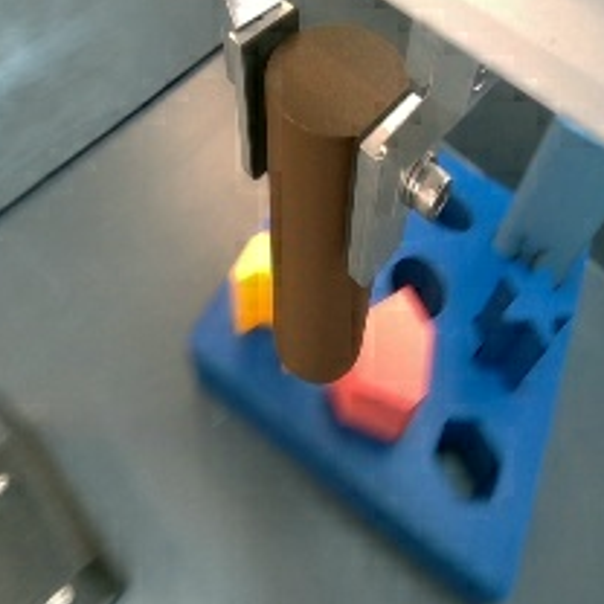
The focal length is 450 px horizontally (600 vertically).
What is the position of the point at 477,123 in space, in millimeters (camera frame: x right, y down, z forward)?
(169, -129, 434)

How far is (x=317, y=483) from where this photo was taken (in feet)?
1.065

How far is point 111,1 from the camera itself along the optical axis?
0.442 meters

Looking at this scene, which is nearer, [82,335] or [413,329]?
[413,329]

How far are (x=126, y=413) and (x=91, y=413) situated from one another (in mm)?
26

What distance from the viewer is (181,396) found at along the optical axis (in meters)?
0.344

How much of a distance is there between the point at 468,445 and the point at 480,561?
0.067 meters

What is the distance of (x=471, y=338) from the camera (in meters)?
0.321

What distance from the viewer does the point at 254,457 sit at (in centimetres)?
33.0

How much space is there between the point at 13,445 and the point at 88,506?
6.3cm

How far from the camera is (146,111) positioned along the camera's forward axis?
0.462 m

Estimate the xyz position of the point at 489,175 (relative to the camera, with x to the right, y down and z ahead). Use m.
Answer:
(0.185, -0.094, 0.445)

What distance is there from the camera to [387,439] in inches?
11.34

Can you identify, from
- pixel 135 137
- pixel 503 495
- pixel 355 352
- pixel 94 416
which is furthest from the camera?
pixel 135 137

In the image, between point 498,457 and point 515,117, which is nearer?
point 498,457

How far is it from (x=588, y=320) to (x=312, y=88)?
370 mm

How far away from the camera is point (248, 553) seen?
0.304 m

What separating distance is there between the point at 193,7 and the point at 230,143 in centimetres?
13.8

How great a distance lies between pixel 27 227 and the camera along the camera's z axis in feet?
1.300

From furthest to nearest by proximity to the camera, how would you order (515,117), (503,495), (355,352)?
(515,117), (503,495), (355,352)

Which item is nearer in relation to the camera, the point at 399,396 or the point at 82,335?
the point at 399,396

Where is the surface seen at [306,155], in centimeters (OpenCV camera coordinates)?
(0.1, -2.9, 11.9)

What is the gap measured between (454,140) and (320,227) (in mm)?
370
